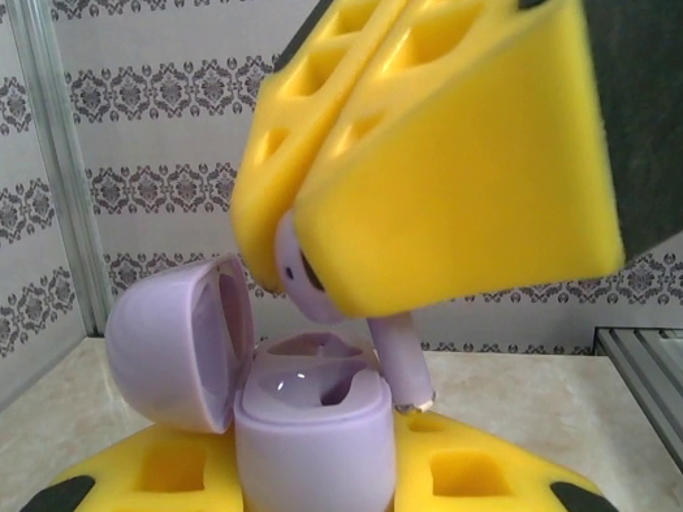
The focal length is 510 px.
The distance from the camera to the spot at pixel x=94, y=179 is 72 centimeters.
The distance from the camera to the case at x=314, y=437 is 6 centimeters.
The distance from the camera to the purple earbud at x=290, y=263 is 6 centimeters.
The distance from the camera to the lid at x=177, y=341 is 7 centimeters.
